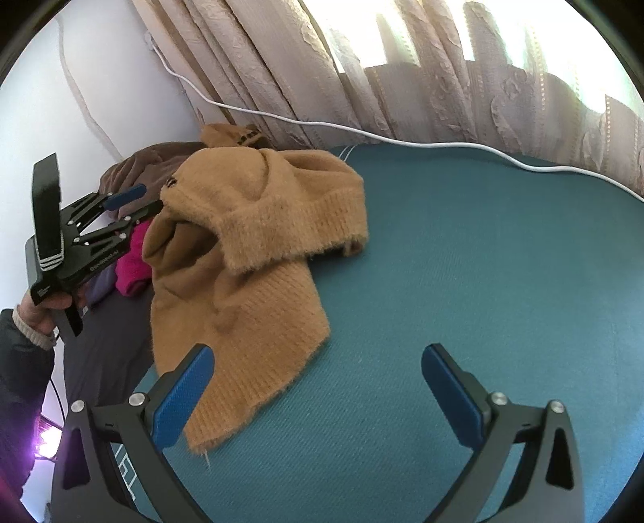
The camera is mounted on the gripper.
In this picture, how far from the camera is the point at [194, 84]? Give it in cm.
37 cm
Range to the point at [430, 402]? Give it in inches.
4 in
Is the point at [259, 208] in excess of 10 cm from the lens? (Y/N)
Y
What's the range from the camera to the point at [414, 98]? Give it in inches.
11 in
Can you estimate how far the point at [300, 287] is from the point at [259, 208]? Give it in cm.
7 cm
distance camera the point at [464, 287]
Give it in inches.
6 in
